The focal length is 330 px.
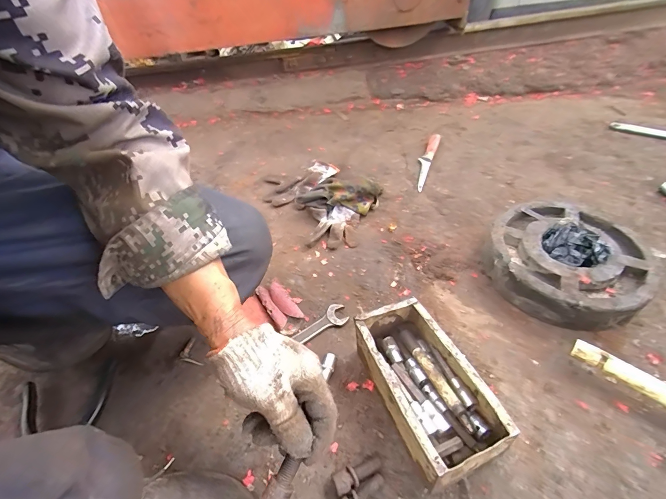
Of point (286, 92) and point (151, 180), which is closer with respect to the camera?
point (151, 180)

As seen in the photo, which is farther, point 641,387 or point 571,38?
point 571,38

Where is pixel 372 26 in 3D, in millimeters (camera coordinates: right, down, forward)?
(124, -695, 1024)

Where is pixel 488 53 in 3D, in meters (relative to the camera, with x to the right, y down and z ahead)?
(0.533, -0.672, 1.127)

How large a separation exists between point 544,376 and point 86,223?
1.978ft

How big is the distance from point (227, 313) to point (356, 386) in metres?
0.25

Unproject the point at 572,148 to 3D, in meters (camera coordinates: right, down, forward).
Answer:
(0.618, -0.262, 0.850)

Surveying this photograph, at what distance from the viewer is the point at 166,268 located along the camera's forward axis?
0.31 metres

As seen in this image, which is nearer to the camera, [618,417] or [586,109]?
[618,417]

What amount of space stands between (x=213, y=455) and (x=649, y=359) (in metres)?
0.62

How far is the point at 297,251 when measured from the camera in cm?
67.6

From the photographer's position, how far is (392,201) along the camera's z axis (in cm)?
76.4

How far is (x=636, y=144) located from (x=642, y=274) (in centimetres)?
53.3

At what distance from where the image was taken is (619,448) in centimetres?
39.8

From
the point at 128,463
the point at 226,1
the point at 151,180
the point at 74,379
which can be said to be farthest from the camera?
the point at 226,1

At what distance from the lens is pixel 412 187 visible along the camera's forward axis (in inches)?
31.26

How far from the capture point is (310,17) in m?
0.95

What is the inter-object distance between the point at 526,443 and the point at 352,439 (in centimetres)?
21.7

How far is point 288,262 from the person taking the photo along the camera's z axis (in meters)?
0.66

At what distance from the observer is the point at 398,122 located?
103.3 cm

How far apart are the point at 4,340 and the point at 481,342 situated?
2.268 ft

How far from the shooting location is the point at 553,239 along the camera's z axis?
54.9cm

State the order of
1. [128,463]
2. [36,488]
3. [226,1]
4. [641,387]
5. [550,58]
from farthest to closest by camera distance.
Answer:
[550,58] → [226,1] → [641,387] → [128,463] → [36,488]
